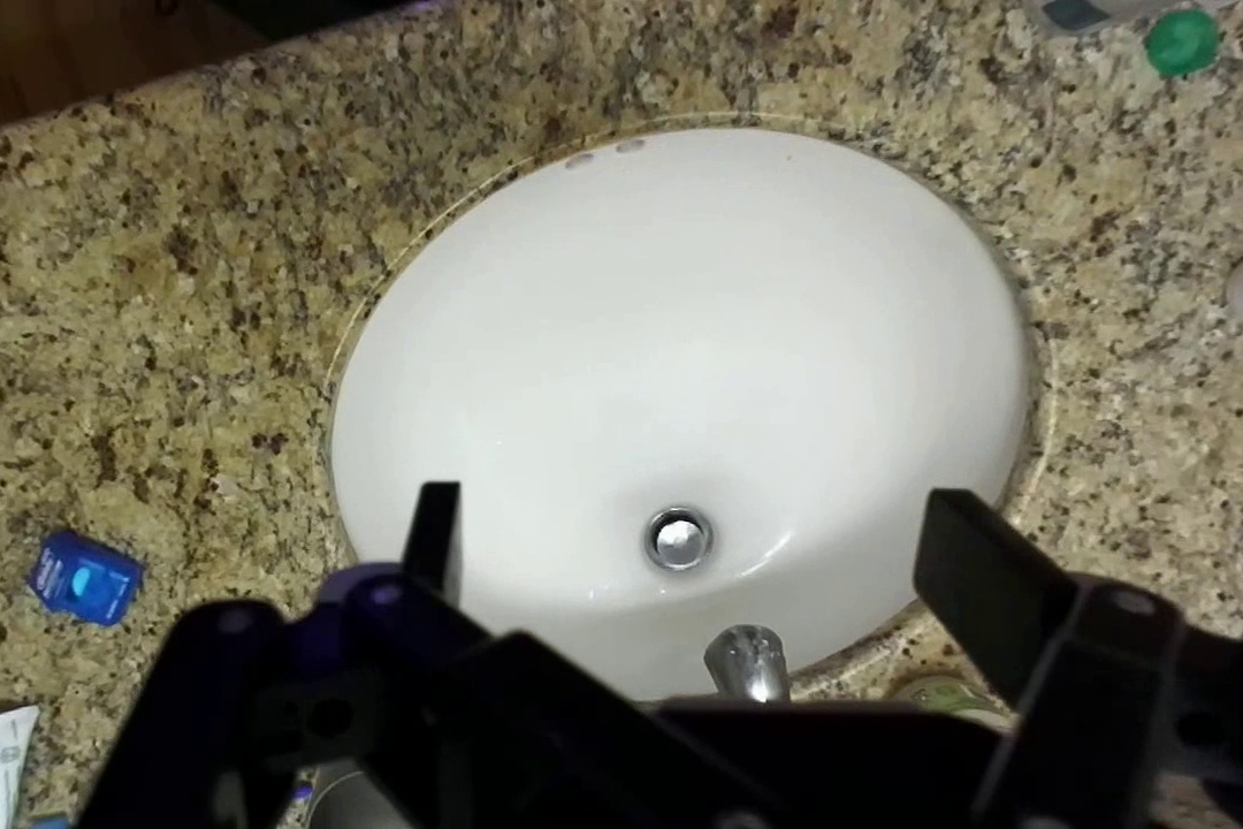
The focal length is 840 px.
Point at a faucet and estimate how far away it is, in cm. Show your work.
Pixel: (742, 654)
Edges: (706, 663), (785, 663)
Size in the image = 785 - 706 = 79 px
Real size ≈ 4.2 cm
Distance = focal length × real size / size in the image = 840 × 4.2 / 79 = 44.7 cm
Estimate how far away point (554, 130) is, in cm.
45.8
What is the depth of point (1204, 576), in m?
0.517
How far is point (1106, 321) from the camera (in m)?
0.482
